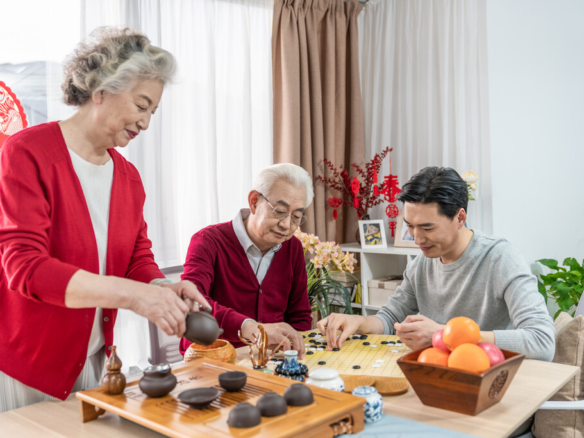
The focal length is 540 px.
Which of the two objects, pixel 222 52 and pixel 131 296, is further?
pixel 222 52

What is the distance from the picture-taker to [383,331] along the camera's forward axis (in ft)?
6.56

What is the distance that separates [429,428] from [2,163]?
3.77 feet

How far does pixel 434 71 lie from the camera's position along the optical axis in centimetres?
357

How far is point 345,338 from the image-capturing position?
1.82m

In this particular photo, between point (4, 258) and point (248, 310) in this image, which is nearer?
point (4, 258)

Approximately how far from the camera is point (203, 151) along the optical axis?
10.2ft

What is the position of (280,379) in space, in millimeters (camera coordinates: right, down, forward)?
(-27, 379, 1272)

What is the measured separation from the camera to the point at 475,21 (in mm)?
3320

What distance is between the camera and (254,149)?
348 cm

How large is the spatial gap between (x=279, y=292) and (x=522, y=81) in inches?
93.3

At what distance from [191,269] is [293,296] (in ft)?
1.63

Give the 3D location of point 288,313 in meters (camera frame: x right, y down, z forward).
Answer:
(-0.02, 0.40, 2.31)

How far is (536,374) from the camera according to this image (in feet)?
4.92

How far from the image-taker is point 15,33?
247cm

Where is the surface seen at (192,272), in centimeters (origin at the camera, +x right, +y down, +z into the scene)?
(-37, 20, 202)

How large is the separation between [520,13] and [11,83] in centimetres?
305

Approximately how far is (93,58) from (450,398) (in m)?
1.19

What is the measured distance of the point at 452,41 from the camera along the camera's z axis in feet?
11.3

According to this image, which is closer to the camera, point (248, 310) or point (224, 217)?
point (248, 310)

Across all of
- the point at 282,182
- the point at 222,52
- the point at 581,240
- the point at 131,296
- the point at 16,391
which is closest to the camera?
the point at 131,296

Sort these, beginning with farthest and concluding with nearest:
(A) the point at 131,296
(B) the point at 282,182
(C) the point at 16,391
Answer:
(B) the point at 282,182 → (C) the point at 16,391 → (A) the point at 131,296

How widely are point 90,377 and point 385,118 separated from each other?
9.48 ft
